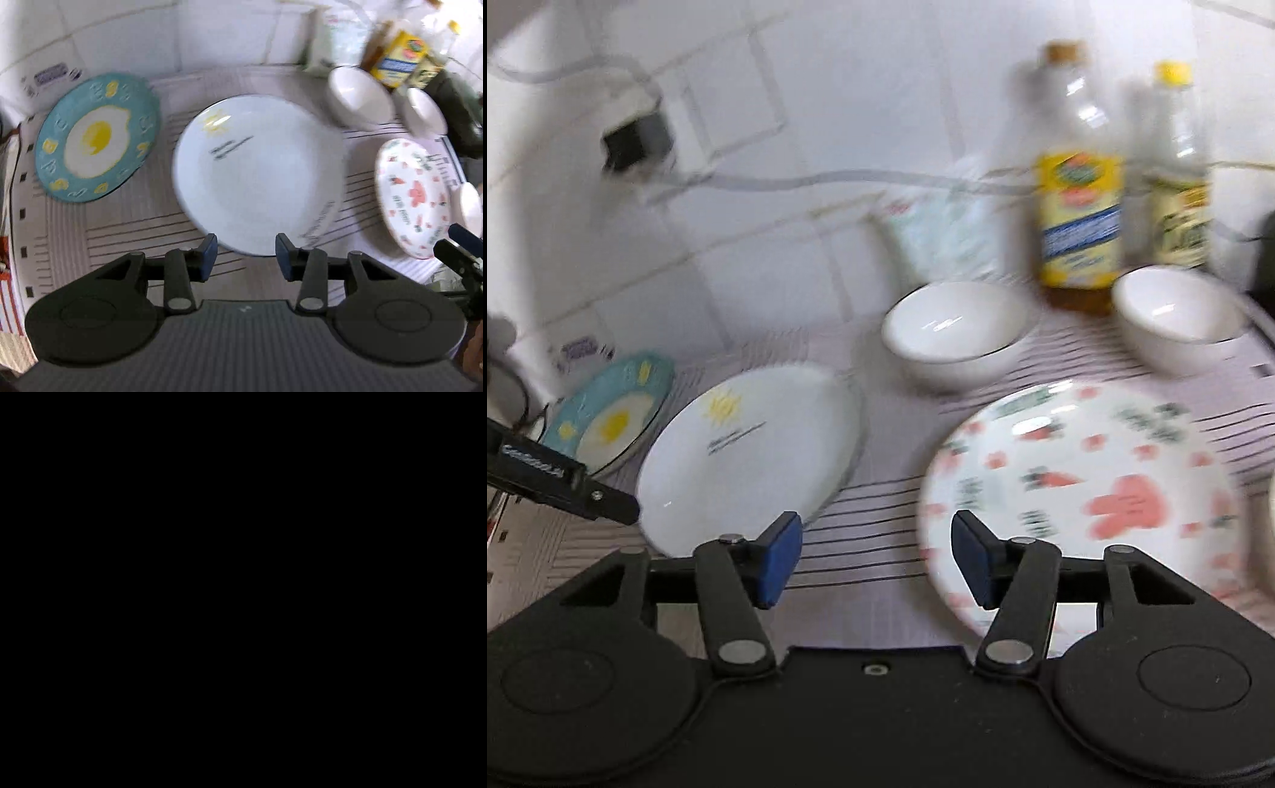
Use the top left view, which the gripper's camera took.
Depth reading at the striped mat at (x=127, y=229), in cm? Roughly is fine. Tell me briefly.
Somewhere near 22 centimetres.
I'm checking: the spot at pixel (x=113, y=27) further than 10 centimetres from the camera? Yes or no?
Yes.
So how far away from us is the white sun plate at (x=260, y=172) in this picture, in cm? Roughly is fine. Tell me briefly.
Estimated at 25 centimetres.
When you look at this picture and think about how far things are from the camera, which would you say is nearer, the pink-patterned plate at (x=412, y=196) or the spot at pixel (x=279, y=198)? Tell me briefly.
The nearer one is the spot at pixel (x=279, y=198).
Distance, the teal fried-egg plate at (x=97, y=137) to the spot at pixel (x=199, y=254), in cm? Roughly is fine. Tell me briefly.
Close to 26 centimetres.
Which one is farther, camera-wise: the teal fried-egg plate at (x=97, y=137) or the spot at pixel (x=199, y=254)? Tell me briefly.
The teal fried-egg plate at (x=97, y=137) lies farther out.
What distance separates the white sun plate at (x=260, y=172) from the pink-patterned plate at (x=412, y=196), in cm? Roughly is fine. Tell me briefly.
My estimate is 26 centimetres.
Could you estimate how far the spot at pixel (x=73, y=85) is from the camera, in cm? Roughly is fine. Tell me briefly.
Somewhere near 28 centimetres.
